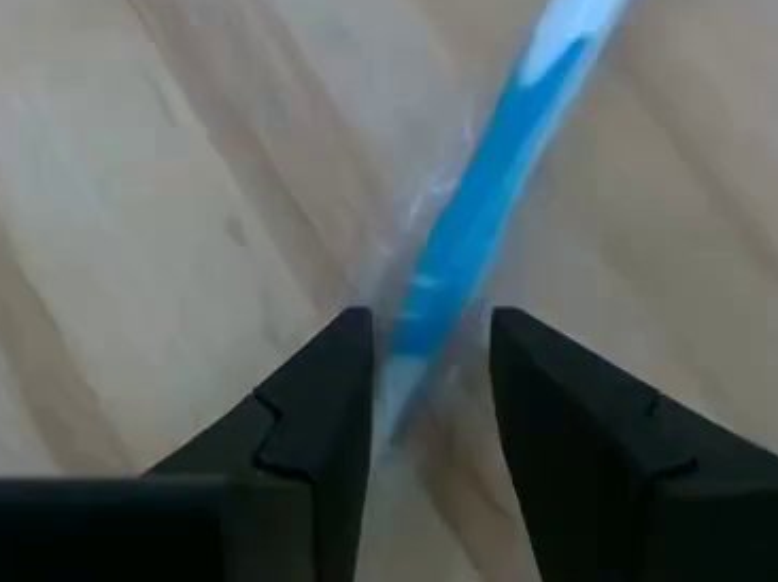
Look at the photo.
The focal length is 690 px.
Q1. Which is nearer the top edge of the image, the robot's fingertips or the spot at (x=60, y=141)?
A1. the spot at (x=60, y=141)

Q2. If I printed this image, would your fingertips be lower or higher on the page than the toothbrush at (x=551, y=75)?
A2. lower

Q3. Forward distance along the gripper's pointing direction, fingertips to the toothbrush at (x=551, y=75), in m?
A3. 0.026 m

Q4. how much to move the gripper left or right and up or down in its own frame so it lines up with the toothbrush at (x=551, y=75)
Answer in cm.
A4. 2.3 cm right / 3.6 cm up

